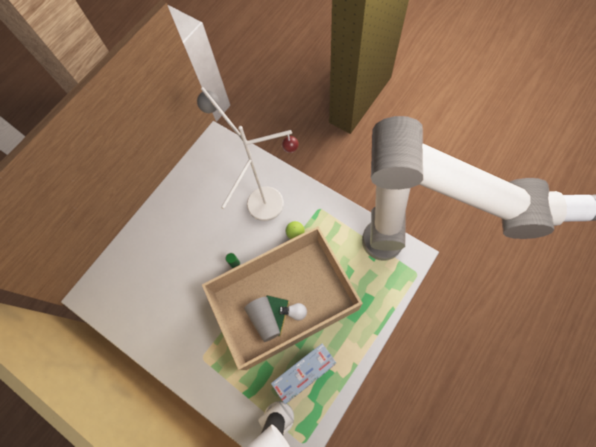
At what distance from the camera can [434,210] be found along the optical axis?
2.181 metres

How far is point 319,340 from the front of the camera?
1.252 metres

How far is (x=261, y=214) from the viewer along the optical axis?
1387mm

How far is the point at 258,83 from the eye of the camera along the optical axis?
8.273ft

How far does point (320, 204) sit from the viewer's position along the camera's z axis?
1403 millimetres

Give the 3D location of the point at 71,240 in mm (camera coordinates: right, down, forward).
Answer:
(-663, 49, 1227)

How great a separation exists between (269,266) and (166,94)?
60.5 centimetres

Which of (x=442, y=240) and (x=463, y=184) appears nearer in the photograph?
(x=463, y=184)

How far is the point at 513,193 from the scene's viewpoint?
0.887 metres

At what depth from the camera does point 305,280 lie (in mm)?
1314

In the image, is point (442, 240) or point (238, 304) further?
point (442, 240)

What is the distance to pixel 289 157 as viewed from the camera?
7.662 feet

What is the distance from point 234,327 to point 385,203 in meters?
0.615

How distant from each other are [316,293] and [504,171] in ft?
4.871

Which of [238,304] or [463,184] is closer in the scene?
[463,184]

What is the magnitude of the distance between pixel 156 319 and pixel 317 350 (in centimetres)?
55.7

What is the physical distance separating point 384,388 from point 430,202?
0.957 meters

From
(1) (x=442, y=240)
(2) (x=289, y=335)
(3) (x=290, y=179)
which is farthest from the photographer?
(1) (x=442, y=240)

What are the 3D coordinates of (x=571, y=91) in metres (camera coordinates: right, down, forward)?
(1.549, -0.750, 2.381)

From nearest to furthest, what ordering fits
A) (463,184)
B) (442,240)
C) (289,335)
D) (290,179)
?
1. (463,184)
2. (289,335)
3. (290,179)
4. (442,240)

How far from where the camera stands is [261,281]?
1320 millimetres

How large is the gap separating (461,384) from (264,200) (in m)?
1.271

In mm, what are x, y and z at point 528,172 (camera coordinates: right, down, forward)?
(1222, -270, 2225)
